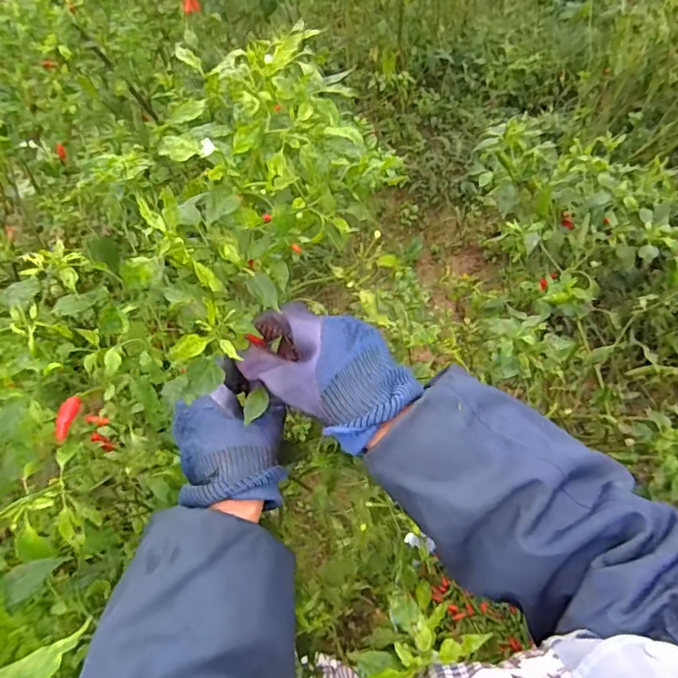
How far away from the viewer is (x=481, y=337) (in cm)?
47.8

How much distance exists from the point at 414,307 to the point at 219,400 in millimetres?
691

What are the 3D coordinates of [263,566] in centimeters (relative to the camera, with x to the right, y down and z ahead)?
(-5.0, 14.9, 34.0)

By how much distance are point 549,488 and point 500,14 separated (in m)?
2.435

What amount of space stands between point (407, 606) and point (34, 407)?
27.1 centimetres

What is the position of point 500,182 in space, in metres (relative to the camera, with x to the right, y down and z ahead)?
(0.190, -0.184, 0.606)

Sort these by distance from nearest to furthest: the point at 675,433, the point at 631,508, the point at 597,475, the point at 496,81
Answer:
the point at 631,508 → the point at 597,475 → the point at 675,433 → the point at 496,81

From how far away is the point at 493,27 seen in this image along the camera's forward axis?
218.3 centimetres

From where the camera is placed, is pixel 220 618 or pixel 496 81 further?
pixel 496 81

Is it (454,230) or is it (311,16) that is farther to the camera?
(311,16)

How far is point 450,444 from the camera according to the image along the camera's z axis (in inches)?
13.15

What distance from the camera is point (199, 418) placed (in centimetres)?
37.5

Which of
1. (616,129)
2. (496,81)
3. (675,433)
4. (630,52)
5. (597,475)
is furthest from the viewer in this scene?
(496,81)

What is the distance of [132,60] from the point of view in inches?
44.55

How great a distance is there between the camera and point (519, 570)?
1.059ft

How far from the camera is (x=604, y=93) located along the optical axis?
4.495 feet

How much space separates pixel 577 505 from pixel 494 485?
0.199 ft

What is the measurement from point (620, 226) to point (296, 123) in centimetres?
41.2

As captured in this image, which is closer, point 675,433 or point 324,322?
point 324,322

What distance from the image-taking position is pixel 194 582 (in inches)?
12.83

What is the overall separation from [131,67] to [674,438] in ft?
3.999

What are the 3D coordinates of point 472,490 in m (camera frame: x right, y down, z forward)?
(0.084, 0.096, 0.326)

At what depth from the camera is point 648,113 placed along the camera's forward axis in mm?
1257
